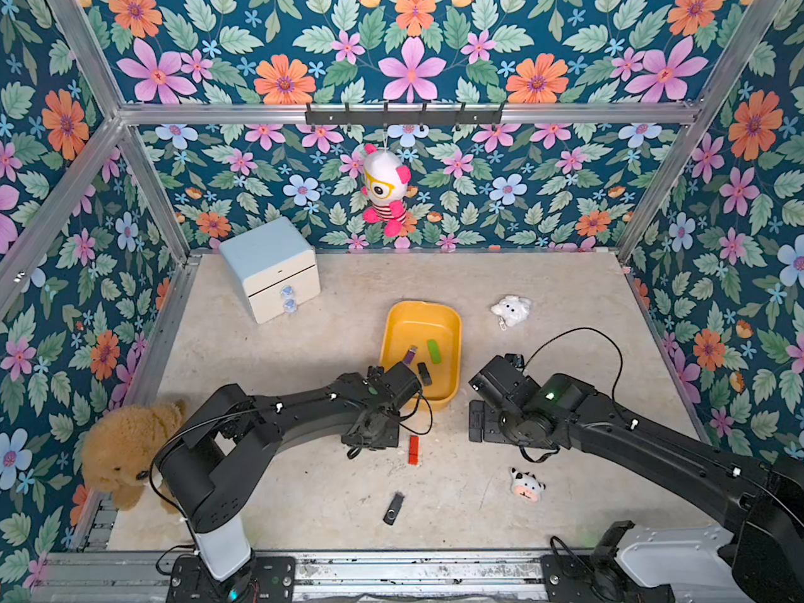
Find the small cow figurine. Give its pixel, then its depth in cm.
(525, 484), 82.6 cm
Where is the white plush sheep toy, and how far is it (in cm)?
(513, 311), 106.5 cm
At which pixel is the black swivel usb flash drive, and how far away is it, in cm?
(390, 515), 81.1 cm
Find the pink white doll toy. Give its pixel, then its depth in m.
(387, 177), 0.983 m
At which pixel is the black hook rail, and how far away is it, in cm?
(347, 117), 93.6 cm
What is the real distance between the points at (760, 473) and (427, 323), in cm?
67.6
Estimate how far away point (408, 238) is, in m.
1.240
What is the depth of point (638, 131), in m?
1.003
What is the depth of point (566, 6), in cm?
81.6
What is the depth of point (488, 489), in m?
0.848
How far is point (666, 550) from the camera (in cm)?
56.6
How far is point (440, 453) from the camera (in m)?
0.894
